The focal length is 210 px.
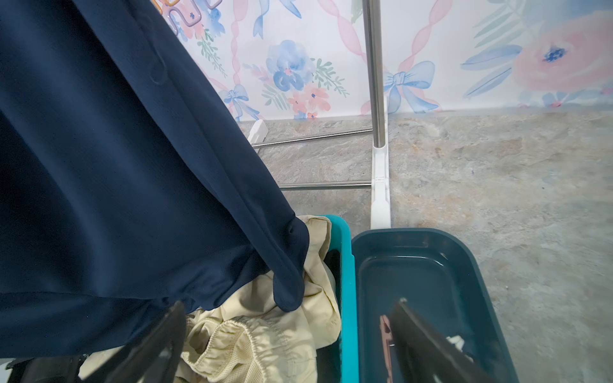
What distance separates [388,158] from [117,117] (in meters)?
0.458

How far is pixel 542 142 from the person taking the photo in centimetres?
40.2

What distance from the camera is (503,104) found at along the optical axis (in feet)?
1.586

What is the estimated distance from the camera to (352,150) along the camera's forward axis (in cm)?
55.9

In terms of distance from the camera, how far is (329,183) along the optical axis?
51.2 cm

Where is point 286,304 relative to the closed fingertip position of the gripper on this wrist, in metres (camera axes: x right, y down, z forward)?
(-0.008, 0.066, 0.143)

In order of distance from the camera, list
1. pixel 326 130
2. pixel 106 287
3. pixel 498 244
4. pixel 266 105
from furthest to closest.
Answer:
pixel 266 105
pixel 326 130
pixel 498 244
pixel 106 287

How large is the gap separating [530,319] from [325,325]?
26.3 centimetres

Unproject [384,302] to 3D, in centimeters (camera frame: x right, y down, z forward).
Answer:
(14.3, 16.1, 33.3)

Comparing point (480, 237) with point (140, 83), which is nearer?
point (140, 83)

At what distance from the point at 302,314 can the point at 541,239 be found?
36.9cm

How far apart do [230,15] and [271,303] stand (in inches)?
26.85

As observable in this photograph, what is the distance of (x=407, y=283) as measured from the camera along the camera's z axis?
0.337m

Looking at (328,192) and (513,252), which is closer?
(513,252)

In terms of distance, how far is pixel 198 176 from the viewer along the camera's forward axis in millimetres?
142

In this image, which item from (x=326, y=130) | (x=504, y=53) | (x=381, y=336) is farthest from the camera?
(x=326, y=130)

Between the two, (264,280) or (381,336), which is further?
(381,336)

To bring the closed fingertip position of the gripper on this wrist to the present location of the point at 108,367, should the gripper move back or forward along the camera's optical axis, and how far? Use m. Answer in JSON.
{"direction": "back", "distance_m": 0.039}

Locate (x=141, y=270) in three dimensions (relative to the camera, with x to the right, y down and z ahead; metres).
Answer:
(-0.142, 0.069, 0.202)

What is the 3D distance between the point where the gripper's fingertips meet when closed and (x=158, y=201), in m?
0.137

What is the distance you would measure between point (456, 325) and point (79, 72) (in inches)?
17.47

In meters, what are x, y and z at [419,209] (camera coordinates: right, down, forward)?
(0.239, 0.032, 0.408)

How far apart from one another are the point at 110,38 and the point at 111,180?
8.9cm

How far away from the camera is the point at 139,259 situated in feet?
0.640

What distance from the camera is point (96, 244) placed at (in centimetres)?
17.4

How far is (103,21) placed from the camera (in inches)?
3.93

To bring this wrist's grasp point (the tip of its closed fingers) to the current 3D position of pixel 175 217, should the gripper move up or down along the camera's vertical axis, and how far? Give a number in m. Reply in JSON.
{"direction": "up", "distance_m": 0.031}
